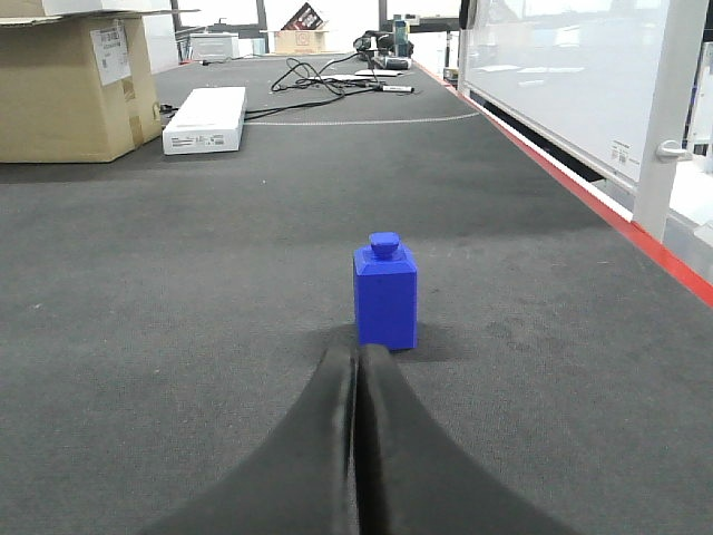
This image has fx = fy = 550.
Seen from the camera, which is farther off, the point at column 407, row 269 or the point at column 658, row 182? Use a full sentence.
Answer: Comparing the point at column 658, row 182 and the point at column 407, row 269, the more distant object is the point at column 658, row 182.
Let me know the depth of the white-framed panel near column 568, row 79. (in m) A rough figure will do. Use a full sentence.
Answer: The camera sees the white-framed panel near column 568, row 79 at a depth of 0.92 meters.
